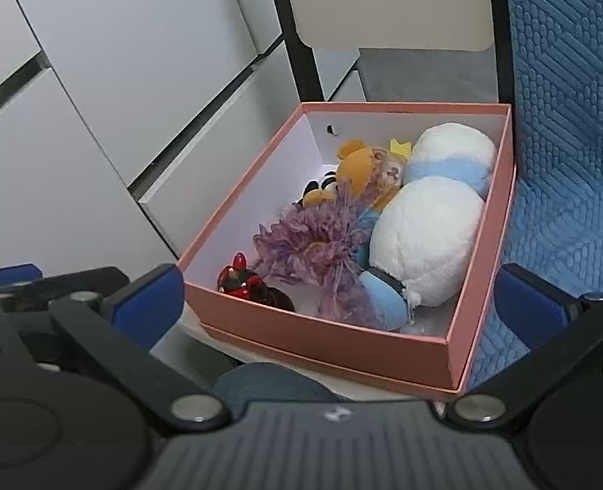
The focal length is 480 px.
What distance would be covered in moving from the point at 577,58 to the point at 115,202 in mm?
591

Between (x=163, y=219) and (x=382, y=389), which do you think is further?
(x=163, y=219)

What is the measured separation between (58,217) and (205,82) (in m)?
0.312

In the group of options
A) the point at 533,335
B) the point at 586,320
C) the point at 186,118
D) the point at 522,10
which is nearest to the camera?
the point at 586,320

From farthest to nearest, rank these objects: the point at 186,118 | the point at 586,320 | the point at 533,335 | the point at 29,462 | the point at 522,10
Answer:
the point at 186,118 → the point at 522,10 → the point at 533,335 → the point at 586,320 → the point at 29,462

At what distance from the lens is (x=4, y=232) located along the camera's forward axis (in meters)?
0.501

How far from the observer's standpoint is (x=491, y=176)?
485 millimetres

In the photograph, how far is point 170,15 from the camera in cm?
62.7

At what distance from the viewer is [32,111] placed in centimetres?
49.6

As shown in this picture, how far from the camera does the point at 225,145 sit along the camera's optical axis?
0.781 meters

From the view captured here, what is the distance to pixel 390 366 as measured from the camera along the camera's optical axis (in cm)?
42.5

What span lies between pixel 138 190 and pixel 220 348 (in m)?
0.260

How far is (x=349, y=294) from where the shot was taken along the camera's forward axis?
1.504 ft

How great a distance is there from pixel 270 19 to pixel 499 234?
563 millimetres

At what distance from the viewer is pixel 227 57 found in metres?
0.740

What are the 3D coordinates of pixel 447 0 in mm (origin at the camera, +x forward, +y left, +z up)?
(466, -159, 262)

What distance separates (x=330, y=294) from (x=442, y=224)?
0.413 ft

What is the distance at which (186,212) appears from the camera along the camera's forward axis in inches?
29.14

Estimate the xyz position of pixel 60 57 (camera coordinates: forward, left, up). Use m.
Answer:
(0.505, 0.296, 0.211)

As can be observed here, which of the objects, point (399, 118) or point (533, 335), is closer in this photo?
point (533, 335)

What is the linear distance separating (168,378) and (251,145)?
2.594ft

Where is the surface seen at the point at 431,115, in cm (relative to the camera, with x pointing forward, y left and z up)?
(55.9, -15.7, 15.4)

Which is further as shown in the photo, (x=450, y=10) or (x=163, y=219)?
(x=163, y=219)
